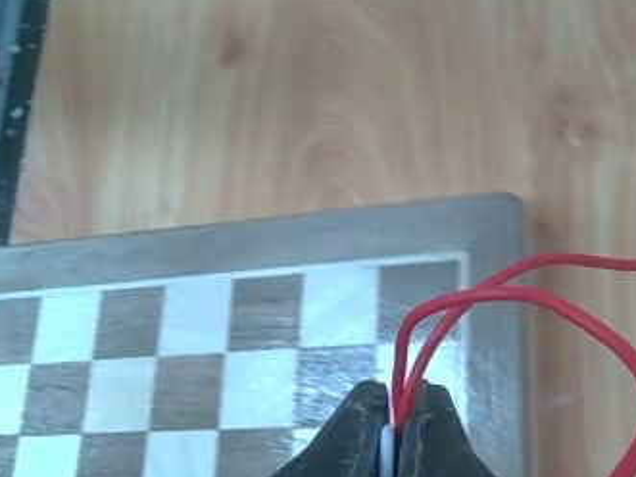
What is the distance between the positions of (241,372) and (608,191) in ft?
0.512

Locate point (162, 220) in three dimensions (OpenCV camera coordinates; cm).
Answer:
(-6.9, -0.8, 39.0)

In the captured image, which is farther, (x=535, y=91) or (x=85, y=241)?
(x=85, y=241)

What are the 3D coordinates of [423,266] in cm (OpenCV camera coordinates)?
(3.9, 1.0, 30.1)

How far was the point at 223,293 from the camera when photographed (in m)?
0.332

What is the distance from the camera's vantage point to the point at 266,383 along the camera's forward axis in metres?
0.309

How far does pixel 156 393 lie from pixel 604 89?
0.214m

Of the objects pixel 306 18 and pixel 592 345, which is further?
pixel 306 18

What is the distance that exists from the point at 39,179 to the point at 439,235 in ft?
0.732

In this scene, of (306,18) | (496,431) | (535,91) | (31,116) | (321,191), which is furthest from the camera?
(31,116)

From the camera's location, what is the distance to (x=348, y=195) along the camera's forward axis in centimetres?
35.5

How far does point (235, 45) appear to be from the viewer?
1.350ft

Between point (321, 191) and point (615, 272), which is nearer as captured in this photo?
point (615, 272)

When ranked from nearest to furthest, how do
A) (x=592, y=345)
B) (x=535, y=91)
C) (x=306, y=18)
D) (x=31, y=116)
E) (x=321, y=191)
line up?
(x=592, y=345) < (x=535, y=91) < (x=321, y=191) < (x=306, y=18) < (x=31, y=116)

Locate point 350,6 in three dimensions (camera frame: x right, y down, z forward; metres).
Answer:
(0.017, -0.106, 0.392)

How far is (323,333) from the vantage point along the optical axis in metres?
0.308

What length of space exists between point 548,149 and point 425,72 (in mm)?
68

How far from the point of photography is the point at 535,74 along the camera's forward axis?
34.0 cm

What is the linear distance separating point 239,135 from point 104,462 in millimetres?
156

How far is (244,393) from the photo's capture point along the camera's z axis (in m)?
0.311

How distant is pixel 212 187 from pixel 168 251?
0.153 feet

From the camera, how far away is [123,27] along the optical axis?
17.57 inches

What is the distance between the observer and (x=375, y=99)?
36.7 centimetres
